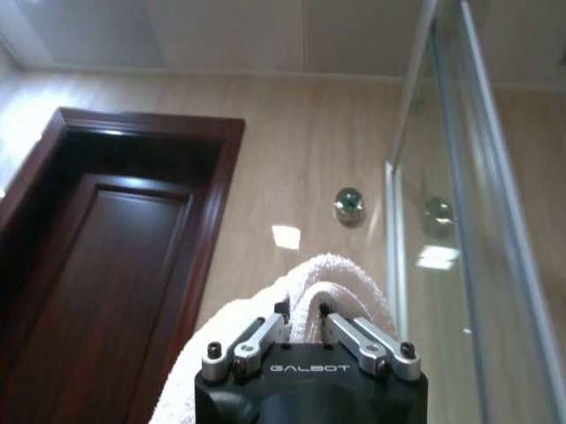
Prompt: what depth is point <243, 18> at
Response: About 1.067 m.

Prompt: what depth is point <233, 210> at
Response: About 0.943 m.

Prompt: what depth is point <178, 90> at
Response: About 1.228 m.

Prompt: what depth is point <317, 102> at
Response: About 1.120 m.

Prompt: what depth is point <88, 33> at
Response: About 1.223 m.

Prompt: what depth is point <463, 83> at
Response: About 0.486 m.

